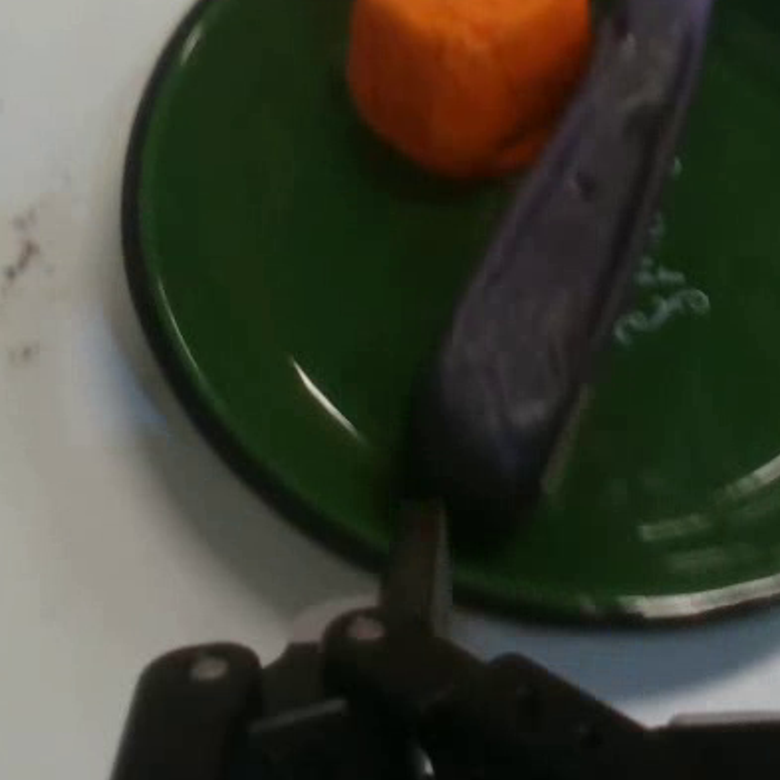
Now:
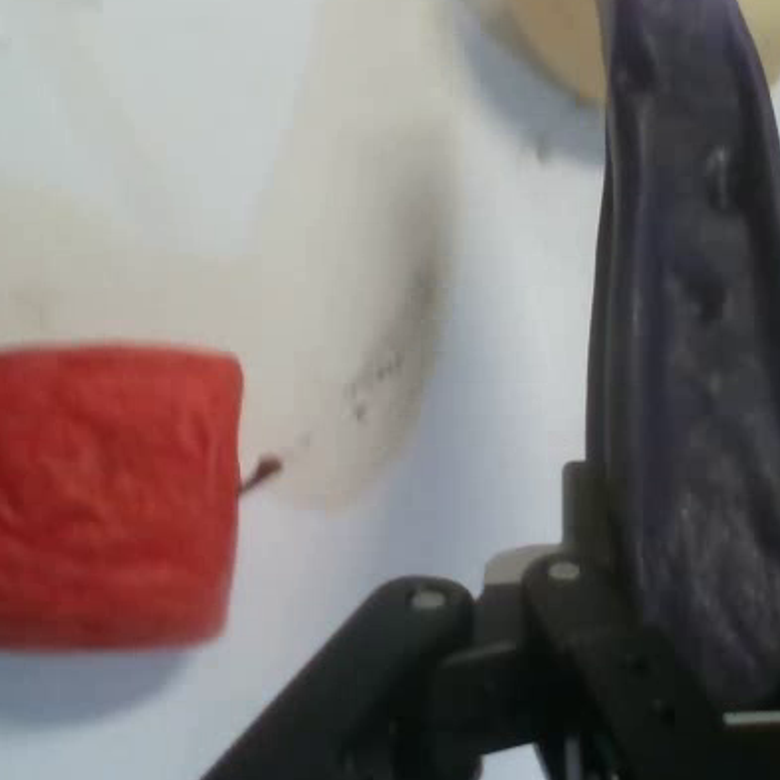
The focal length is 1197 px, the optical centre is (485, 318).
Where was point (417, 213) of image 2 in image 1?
out of view
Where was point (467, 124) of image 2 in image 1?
out of view
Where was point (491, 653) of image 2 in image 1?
moved
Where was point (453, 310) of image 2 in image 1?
out of view
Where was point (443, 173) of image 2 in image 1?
out of view
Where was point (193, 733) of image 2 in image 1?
out of view
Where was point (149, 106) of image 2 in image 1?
out of view
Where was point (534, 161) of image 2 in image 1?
out of view
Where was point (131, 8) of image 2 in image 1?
out of view
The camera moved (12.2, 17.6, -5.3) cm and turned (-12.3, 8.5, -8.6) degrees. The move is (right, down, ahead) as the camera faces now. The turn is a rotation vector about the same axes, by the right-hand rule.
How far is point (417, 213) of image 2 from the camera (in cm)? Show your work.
Match in image 1: out of view, so can't triangulate
Estimated depth: about 33.1 cm
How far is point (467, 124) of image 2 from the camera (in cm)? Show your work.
Match in image 1: out of view, so can't triangulate
Estimated depth: about 34.3 cm
